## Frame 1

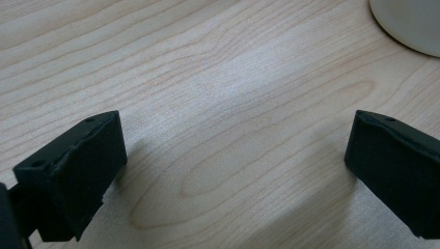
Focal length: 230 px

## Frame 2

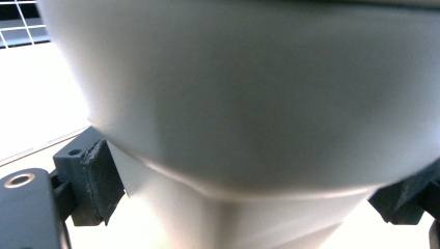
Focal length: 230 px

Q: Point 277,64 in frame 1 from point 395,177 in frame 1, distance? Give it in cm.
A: 7.1 cm.
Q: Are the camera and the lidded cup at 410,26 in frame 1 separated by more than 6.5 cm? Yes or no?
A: Yes.
